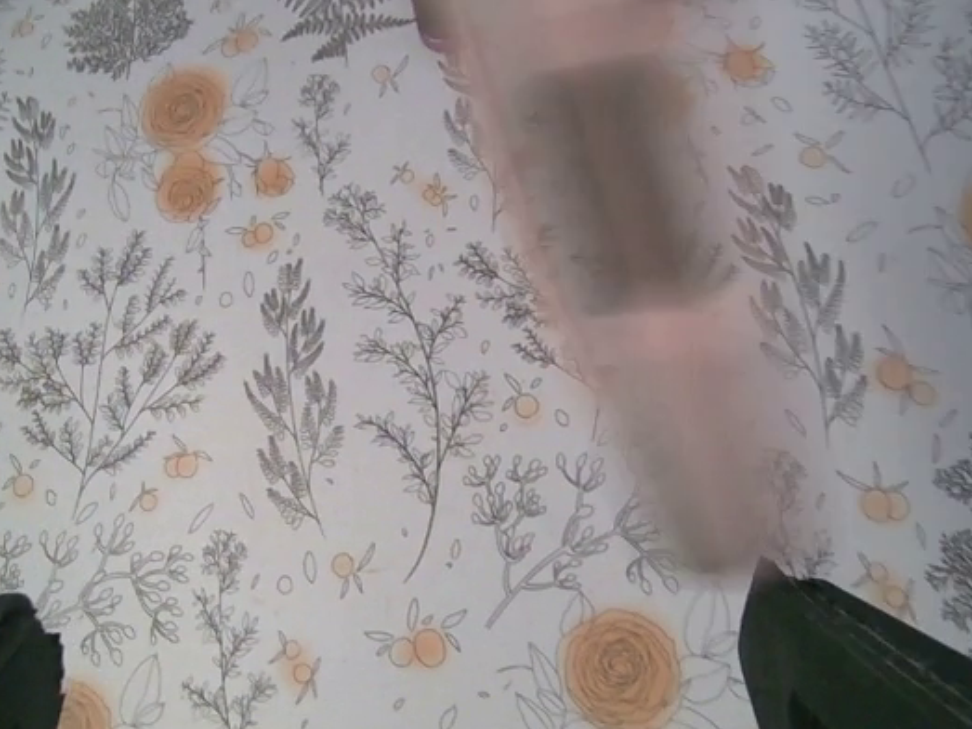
The horizontal offset in the image from the tool tip to the case at (x=621, y=214) is 7.9 cm to the right.
Along the camera's viewing axis, the case at (x=621, y=214) is 31.4 cm out.
